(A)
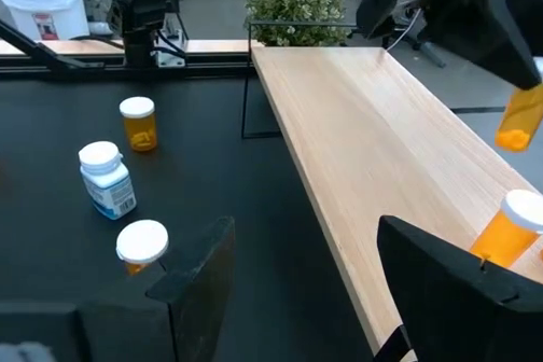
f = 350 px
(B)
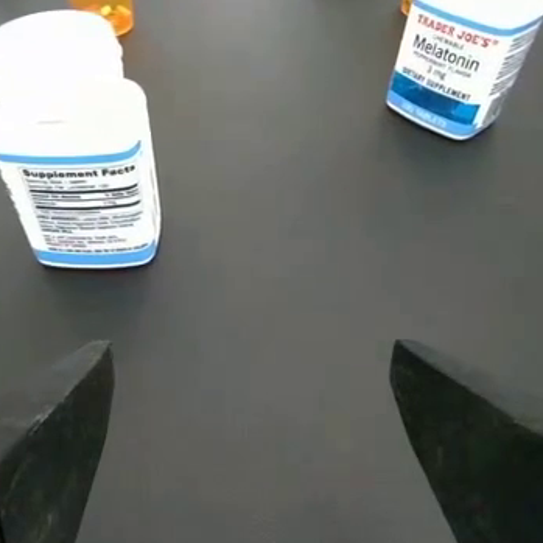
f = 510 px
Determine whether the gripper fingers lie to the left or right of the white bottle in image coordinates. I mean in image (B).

left

